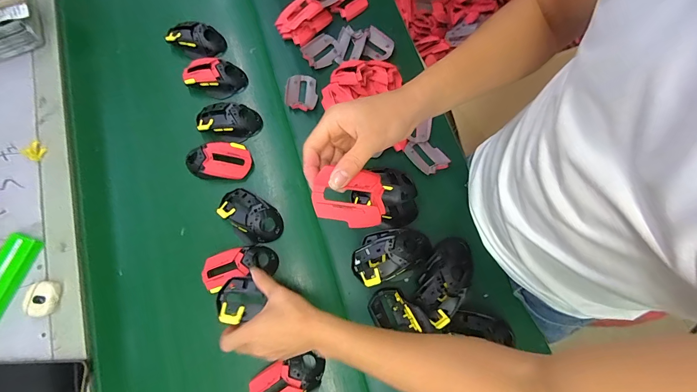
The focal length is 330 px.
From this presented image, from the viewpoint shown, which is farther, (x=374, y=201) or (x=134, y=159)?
(x=134, y=159)

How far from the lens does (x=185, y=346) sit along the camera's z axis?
50.6 centimetres

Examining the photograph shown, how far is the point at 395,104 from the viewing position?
32.3 centimetres

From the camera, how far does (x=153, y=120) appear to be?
0.65 meters

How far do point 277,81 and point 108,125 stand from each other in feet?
1.11

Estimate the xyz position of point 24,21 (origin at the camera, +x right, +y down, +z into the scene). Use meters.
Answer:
(-0.592, -0.320, 0.599)

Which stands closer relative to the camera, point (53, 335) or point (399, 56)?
point (53, 335)

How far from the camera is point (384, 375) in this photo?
1.118 feet

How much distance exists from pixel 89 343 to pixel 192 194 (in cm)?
27.1

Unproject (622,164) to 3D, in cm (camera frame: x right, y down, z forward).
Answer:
(19.6, -2.2, 23.5)

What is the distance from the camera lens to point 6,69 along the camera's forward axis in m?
0.65

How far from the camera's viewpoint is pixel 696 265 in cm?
20.7

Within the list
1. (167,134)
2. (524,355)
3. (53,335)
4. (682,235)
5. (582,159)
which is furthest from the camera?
(167,134)

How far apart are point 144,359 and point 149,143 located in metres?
0.38

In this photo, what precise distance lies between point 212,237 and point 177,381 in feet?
0.72

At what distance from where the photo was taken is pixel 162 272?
0.54 metres

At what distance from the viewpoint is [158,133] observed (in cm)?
63.3

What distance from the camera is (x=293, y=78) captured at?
63.0 centimetres

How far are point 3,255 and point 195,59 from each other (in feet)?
1.50

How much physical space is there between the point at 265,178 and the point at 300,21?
12.75 inches

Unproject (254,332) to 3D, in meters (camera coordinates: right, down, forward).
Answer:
(-0.113, 0.164, 0.394)

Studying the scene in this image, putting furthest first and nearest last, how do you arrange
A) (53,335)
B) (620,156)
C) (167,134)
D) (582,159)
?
(167,134) → (53,335) → (582,159) → (620,156)

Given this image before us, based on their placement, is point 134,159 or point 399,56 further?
point 399,56
